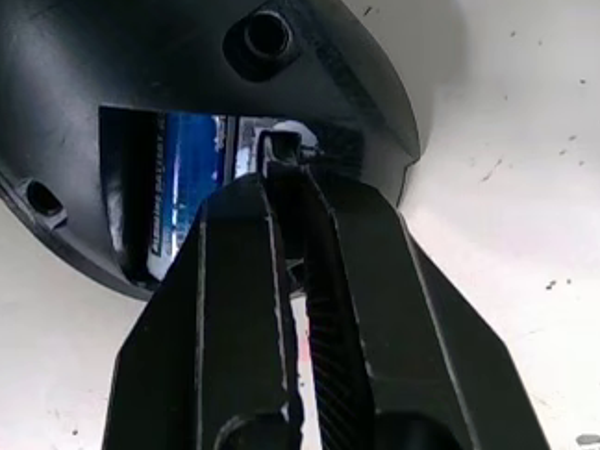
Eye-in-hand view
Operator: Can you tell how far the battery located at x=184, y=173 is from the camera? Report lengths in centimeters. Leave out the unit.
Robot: 10.5
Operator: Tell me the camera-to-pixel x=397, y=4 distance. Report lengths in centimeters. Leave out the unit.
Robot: 11.5
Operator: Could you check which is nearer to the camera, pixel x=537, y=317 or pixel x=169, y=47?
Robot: pixel x=169, y=47
